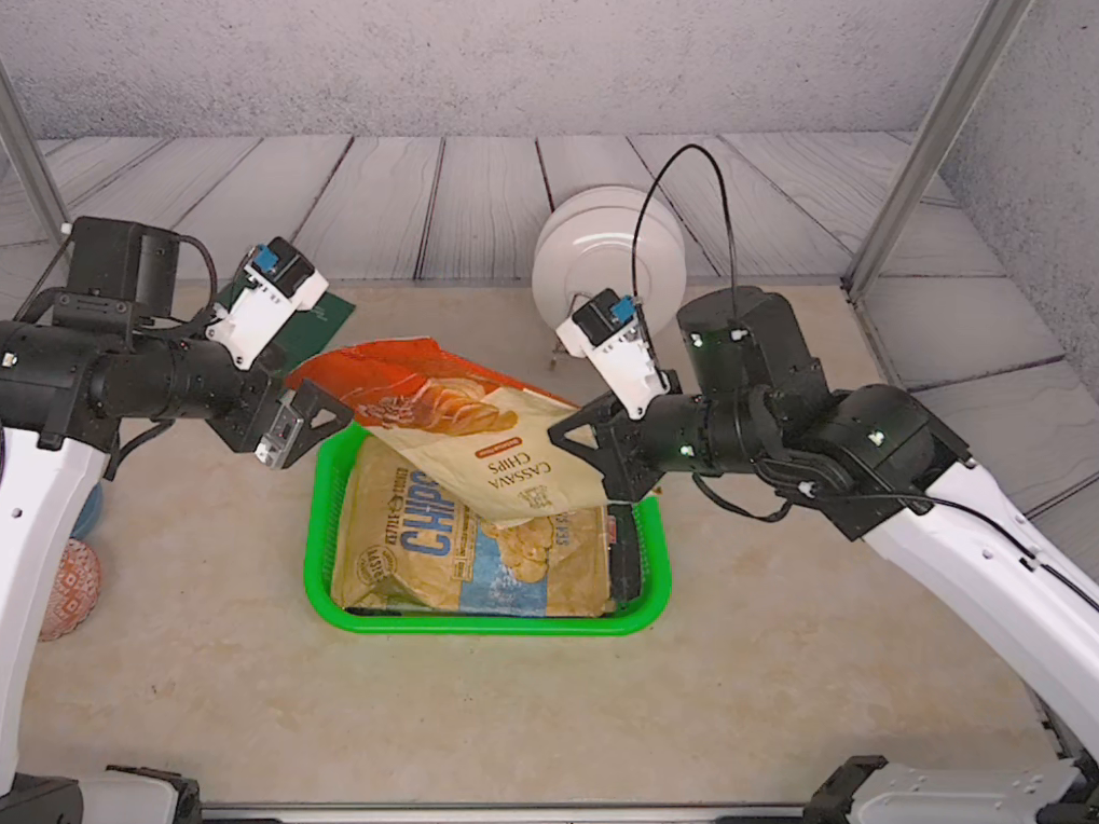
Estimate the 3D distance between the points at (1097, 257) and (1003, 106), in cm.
23.4
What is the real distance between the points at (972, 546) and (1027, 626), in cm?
4.5
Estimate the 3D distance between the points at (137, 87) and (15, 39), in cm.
14.3
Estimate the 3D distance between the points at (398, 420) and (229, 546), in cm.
37.7
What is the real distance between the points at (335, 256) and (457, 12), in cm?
41.5
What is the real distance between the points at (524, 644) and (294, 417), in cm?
45.5
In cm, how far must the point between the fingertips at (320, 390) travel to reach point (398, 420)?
7.7
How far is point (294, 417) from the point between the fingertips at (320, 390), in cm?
10.2
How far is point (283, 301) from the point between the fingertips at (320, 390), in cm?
11.7
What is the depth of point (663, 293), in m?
1.061
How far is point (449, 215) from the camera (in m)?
1.176
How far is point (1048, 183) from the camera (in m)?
0.892
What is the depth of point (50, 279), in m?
0.501
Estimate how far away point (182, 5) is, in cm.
94.5
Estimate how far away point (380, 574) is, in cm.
82.5
